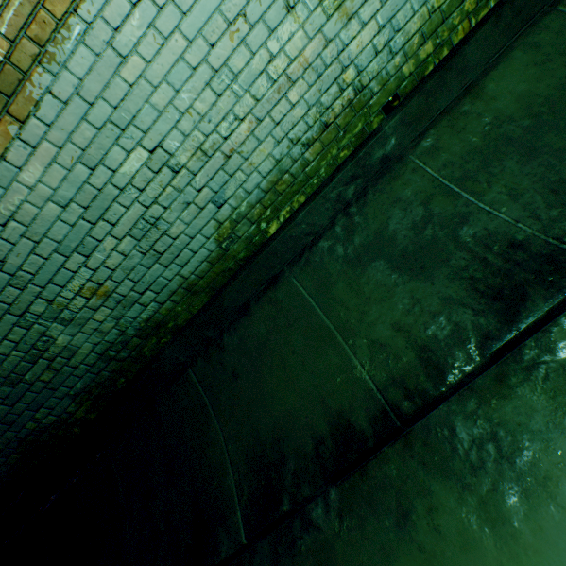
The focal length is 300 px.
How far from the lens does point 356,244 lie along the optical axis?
225 cm

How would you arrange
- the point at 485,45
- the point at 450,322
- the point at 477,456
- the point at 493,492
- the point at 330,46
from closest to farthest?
the point at 493,492 → the point at 477,456 → the point at 450,322 → the point at 330,46 → the point at 485,45

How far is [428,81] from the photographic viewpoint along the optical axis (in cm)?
206

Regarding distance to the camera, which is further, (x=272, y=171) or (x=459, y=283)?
(x=272, y=171)

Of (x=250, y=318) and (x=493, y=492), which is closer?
(x=493, y=492)

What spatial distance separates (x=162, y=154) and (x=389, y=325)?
182 centimetres

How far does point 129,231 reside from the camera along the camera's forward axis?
2.12 m

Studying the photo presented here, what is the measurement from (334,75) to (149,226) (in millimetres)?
1609

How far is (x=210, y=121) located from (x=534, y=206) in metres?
2.00

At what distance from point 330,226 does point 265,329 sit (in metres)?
0.98

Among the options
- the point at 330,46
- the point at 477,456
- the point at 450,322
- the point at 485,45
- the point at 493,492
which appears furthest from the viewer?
the point at 485,45

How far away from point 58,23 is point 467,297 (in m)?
2.56

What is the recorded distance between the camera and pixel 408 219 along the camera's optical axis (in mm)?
2115

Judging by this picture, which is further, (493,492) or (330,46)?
(330,46)

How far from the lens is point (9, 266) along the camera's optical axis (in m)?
2.02

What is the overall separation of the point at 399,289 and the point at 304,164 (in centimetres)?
113

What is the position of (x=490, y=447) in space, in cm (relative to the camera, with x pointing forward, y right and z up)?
(146, 100, -79)

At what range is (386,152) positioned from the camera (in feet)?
7.34

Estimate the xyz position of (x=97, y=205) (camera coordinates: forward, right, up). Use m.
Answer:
(1.97, -1.21, 0.51)

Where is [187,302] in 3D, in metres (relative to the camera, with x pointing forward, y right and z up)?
(2.59, -0.81, -0.17)

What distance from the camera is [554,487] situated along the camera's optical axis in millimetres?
1266

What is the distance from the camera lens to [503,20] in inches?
76.9

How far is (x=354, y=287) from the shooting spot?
86.3 inches
